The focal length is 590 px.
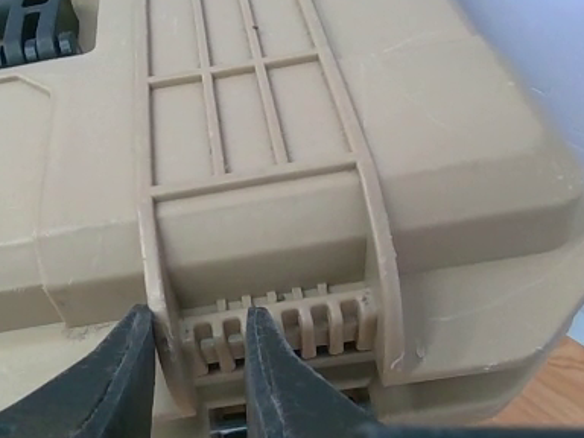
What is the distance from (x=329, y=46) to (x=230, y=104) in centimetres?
3.8

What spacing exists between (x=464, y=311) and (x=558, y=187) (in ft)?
0.133

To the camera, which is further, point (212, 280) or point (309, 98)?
point (309, 98)

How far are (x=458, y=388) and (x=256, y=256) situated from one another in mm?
71

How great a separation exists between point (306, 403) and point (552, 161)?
113 mm

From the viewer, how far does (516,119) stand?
173 millimetres

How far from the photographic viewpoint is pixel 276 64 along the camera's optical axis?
0.189m

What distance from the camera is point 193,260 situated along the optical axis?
15.6cm

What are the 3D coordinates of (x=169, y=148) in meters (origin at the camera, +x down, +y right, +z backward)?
(-0.021, -0.036, -0.172)

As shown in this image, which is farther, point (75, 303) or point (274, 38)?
point (274, 38)

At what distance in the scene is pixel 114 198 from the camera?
16.2 cm

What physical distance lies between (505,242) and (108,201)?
0.110 meters

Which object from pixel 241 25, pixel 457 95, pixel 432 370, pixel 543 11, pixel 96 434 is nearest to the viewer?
pixel 96 434

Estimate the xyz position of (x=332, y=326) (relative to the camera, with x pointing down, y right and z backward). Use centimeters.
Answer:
(2.8, 1.0, -15.6)

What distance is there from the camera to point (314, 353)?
0.528 ft

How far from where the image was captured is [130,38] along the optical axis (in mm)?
205

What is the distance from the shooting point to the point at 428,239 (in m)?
0.163

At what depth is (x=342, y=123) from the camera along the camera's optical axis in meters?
0.171

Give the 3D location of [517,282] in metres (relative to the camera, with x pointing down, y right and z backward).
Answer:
(0.018, 0.062, -0.170)

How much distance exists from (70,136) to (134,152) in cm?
2.3

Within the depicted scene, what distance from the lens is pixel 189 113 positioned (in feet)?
0.589

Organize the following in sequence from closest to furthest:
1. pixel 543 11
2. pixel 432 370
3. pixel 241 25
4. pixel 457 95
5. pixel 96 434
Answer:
pixel 96 434
pixel 432 370
pixel 457 95
pixel 241 25
pixel 543 11

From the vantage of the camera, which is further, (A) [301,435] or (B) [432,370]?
(B) [432,370]
